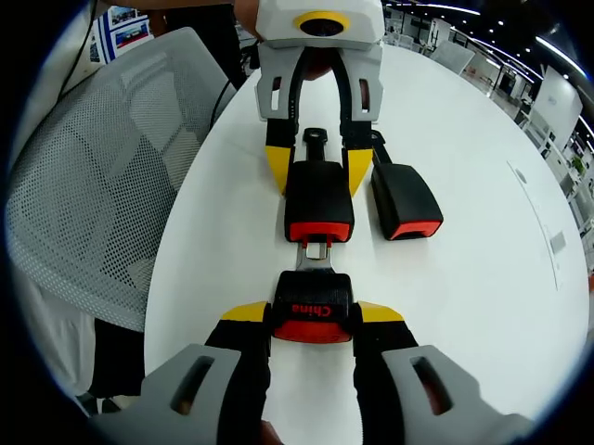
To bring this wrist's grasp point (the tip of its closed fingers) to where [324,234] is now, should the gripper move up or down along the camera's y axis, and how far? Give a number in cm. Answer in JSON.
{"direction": "up", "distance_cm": 5.2}

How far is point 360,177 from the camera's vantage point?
0.164 metres

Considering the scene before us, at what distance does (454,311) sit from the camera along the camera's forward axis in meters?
0.120

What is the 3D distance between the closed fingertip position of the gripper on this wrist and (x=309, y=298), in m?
0.021

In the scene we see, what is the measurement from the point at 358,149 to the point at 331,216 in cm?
6.2

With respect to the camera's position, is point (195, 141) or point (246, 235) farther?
point (195, 141)

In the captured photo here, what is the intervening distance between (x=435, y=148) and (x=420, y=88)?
34.9 cm

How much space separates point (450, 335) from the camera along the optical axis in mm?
109

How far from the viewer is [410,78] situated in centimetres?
44.3

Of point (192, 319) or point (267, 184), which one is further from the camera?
point (267, 184)

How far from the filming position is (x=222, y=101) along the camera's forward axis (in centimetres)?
30.5

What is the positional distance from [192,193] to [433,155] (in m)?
0.317

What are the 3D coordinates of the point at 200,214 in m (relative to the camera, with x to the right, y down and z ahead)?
(-0.100, -0.006, 0.173)

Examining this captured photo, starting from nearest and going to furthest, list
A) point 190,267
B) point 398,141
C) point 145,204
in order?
point 190,267 < point 145,204 < point 398,141

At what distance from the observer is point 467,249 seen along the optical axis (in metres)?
0.150

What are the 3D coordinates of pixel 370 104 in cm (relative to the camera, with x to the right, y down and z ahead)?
(5.2, -8.9, 12.5)

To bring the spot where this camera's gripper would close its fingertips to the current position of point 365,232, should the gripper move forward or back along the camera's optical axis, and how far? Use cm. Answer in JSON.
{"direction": "forward", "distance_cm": 3.7}

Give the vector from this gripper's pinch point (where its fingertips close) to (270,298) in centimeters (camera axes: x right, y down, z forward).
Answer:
(-2.8, -0.6, 0.9)

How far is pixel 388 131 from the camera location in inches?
9.87

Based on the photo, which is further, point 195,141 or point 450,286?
point 195,141

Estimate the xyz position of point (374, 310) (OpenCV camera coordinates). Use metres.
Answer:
(0.038, 0.047, 0.093)

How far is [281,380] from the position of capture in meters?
0.101

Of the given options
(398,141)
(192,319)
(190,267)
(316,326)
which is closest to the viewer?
(316,326)

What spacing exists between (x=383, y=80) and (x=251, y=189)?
1.600 feet

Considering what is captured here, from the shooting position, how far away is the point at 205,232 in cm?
16.3

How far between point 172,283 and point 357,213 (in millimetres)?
176

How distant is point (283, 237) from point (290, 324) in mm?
74
